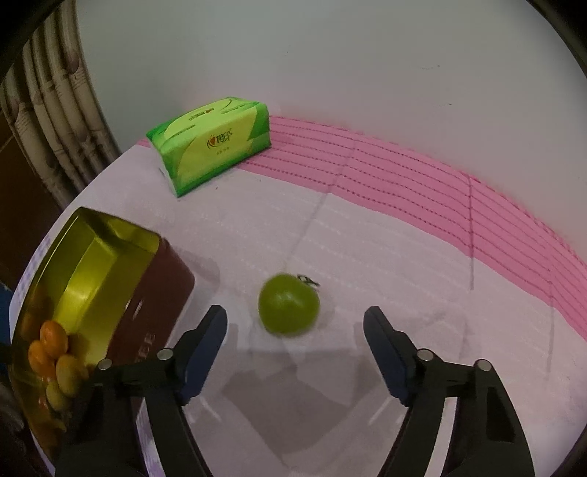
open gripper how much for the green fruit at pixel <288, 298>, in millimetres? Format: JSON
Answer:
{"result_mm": 36}
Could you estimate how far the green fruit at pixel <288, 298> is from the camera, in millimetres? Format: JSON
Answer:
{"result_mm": 122}
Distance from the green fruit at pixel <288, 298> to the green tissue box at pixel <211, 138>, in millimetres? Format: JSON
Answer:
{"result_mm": 185}
